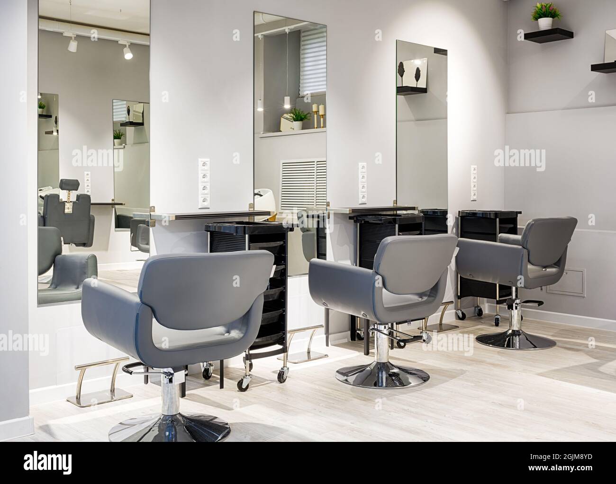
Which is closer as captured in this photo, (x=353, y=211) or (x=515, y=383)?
(x=515, y=383)

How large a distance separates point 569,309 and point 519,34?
269 centimetres

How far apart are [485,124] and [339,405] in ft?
11.9

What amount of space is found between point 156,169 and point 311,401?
65.6 inches

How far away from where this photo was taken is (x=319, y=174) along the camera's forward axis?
4.71 meters

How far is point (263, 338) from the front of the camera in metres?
3.89

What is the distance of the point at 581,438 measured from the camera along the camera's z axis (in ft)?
9.84

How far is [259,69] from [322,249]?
55.1 inches

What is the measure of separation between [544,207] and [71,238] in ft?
14.1

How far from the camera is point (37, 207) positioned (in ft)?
11.2

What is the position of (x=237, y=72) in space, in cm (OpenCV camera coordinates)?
(-47, -113, 423)

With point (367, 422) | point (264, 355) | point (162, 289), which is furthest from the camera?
point (264, 355)

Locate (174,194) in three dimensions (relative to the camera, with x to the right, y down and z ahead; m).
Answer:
(-0.83, -0.30, 3.95)

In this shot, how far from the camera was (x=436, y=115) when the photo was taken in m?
5.61

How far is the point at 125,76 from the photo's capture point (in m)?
3.72

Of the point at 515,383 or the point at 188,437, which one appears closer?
the point at 188,437

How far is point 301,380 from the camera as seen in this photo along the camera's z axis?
3975mm

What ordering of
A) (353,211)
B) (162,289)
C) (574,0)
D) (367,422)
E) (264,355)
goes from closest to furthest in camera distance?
(162,289)
(367,422)
(264,355)
(353,211)
(574,0)

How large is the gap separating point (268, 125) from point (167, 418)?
221 centimetres

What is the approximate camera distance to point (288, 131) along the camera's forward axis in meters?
4.52

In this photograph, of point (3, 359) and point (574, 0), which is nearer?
point (3, 359)

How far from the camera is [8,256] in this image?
2928 millimetres

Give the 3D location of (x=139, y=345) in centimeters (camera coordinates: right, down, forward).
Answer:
(-69, 43, 260)
